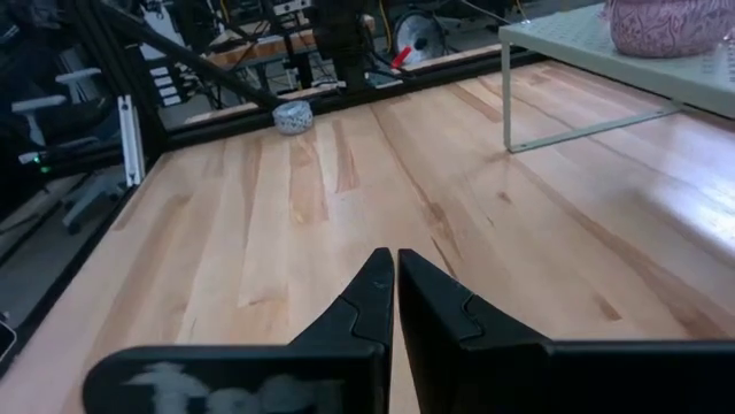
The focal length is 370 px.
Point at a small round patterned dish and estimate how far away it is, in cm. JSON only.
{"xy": [292, 114], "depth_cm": 59.7}
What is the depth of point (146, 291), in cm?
34.6
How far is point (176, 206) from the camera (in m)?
0.48
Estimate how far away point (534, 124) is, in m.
0.48
